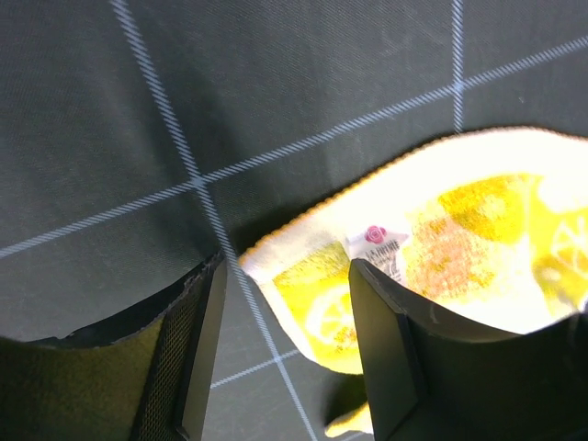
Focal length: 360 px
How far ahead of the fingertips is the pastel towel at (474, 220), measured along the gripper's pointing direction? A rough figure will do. 0.03 m.
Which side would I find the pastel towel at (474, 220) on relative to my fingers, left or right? Right.
